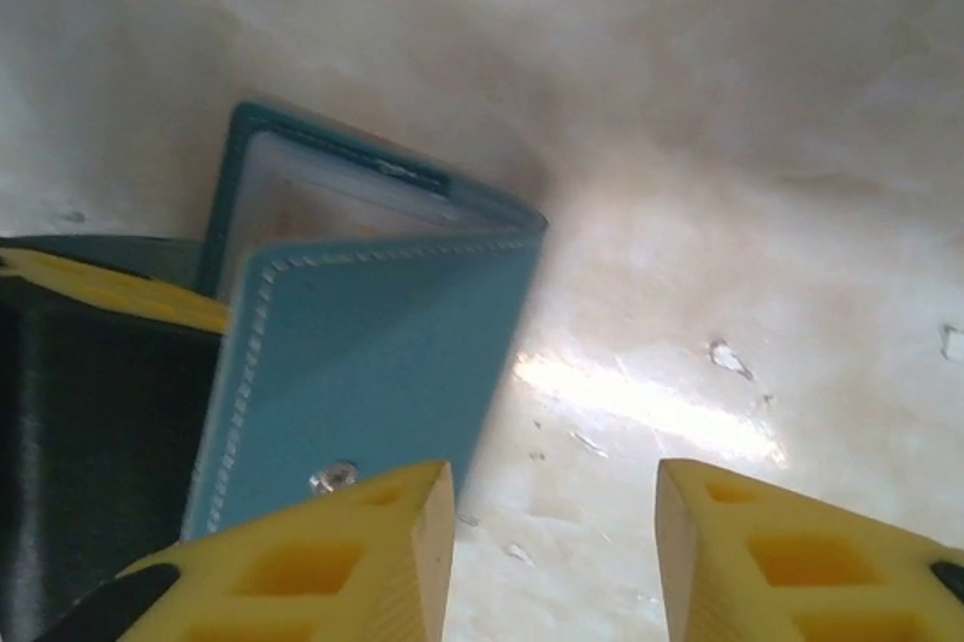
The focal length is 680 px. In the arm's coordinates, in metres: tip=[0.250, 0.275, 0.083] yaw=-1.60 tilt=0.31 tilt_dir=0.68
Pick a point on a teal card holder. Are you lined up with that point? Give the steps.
Teal card holder: pixel (388, 310)
Going straight down, the gripper lands at: (615, 316)
Gap right in the picture ≈ -0.035 m
Gap up in the picture ≈ 0.017 m
Picture right, in the arm's axes = (cos(yaw), sin(yaw)) = (cos(-1.60), sin(-1.60)) = (-0.029, -1.000)
Picture up, in the arm's axes = (-sin(yaw), cos(yaw)) = (1.000, -0.029)
Move = gap right · picture right + gap up · picture up = -0.035 · (-0.029, -1.000) + 0.017 · (1.000, -0.029) = (0.018, 0.035) m
Target = tip + move = (0.250, 0.275) + (0.018, 0.035) = (0.268, 0.310) m
Length of the move = √(0.018² + 0.035²) = 0.039 m
Lined up (within 0.02 m)? 0.039 ≥ 0.02, so no
